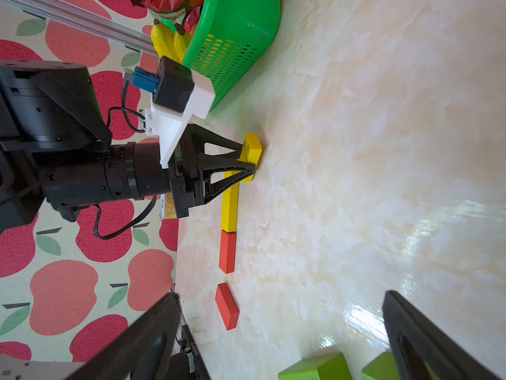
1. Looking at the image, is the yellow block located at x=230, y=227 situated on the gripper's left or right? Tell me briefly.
Should be left.
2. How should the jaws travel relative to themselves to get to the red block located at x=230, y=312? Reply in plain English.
To get to the red block located at x=230, y=312: 73 millimetres to the left, 217 millimetres down and 146 millimetres forward.
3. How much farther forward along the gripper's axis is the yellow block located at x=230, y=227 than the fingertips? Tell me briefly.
I'd say 214 millimetres.
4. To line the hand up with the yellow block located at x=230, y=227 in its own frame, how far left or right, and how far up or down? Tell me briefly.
Move 78 millimetres to the left and 121 millimetres down.
